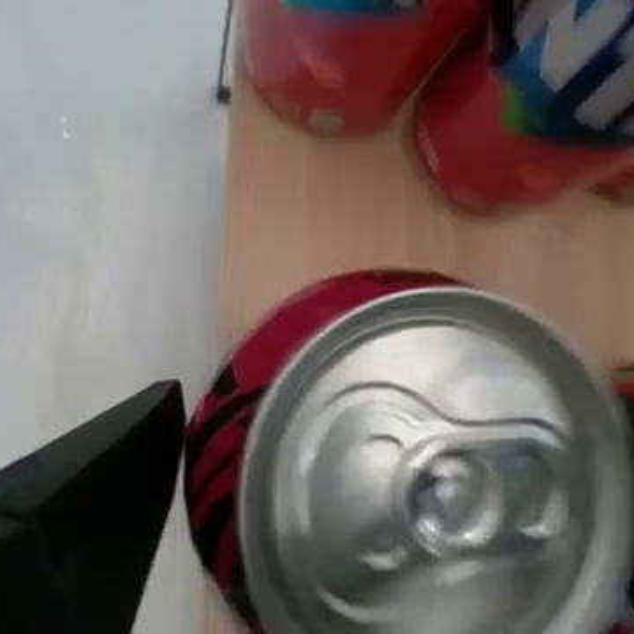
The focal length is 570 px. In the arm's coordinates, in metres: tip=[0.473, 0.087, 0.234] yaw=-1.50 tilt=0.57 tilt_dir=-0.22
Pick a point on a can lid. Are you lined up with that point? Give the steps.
Can lid: at (432, 467)
Where the gripper would land: (373, 415)
Offset right in the picture ~ -0.003 m
Offset up in the picture ~ -0.008 m
Picture right, in the arm's axes = (cos(yaw), sin(yaw)) = (cos(-1.50), sin(-1.50)) = (0.071, -0.997)
Picture up, in the arm's axes = (-sin(yaw), cos(yaw)) = (0.997, 0.071)
Move = offset right * picture right + offset up * picture up = -0.003 * (0.071, -0.997) + (-0.008) * (0.997, 0.071) = (-0.008, 0.002) m
Goal = tip + move = (0.473, 0.087) + (-0.008, 0.002) = (0.465, 0.089) m
Distance to move = sqrt((-0.008)**2 + 0.002**2) = 0.008 m
Lined up (within 0.02 m)? 0.008 < 0.02, so yes
